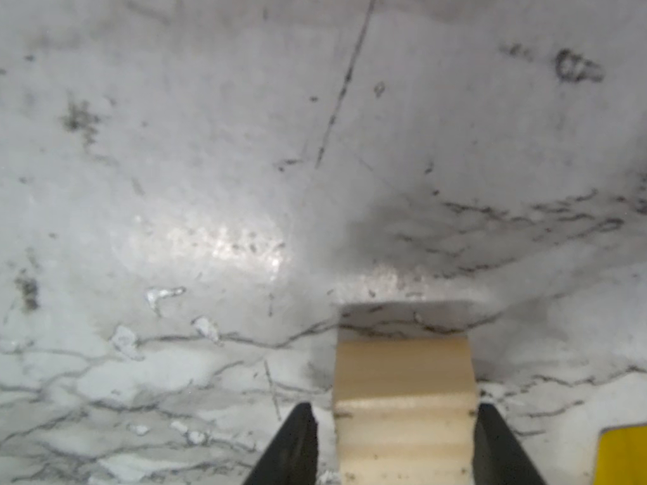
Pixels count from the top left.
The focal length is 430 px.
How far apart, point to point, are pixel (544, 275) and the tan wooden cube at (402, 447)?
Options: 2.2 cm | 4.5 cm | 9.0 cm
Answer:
4.5 cm
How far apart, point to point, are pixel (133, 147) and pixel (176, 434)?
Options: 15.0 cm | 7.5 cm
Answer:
7.5 cm
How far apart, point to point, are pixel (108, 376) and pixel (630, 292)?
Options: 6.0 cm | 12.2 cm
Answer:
12.2 cm
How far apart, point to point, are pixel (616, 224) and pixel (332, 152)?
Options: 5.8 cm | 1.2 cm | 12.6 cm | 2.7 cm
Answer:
5.8 cm
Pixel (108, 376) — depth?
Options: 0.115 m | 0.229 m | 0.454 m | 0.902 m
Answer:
0.115 m
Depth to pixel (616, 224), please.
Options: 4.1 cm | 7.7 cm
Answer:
7.7 cm
